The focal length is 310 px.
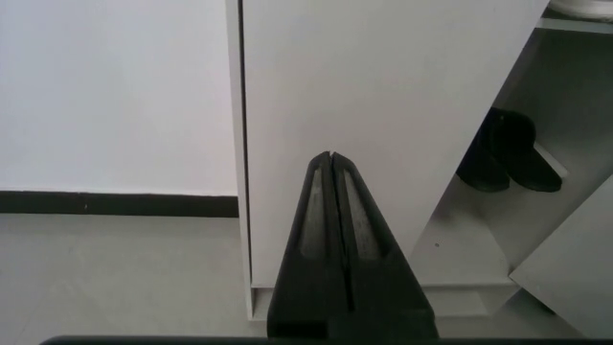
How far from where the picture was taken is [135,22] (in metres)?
0.431

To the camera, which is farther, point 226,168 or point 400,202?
point 226,168

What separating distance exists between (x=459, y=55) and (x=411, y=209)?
6.67 inches

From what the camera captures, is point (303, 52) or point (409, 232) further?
point (409, 232)

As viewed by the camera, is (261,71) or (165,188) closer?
(261,71)

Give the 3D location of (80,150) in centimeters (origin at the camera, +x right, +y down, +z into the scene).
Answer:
(-40.3, -4.4, 56.2)

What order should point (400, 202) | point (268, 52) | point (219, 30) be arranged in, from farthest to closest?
point (219, 30), point (400, 202), point (268, 52)

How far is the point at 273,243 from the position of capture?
358 mm

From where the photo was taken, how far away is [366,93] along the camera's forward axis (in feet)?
0.791

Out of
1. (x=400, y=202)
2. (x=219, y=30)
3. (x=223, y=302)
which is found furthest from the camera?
(x=223, y=302)

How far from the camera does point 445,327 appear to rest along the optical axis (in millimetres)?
554

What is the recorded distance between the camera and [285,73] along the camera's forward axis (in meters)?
0.223

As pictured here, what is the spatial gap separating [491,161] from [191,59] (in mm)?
441

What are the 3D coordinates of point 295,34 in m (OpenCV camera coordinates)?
(-0.007, -0.093, 0.206)

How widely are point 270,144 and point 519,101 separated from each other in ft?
1.550

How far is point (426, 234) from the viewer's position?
554 mm

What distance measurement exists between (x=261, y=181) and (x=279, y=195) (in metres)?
0.026

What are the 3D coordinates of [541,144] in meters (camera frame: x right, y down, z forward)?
(0.355, -0.047, 0.469)

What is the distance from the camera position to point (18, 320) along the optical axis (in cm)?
50.7

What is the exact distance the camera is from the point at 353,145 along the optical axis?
0.273 m

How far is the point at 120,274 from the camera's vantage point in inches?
22.53

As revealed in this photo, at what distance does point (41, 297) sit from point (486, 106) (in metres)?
0.712

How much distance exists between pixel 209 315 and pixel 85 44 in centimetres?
46.0
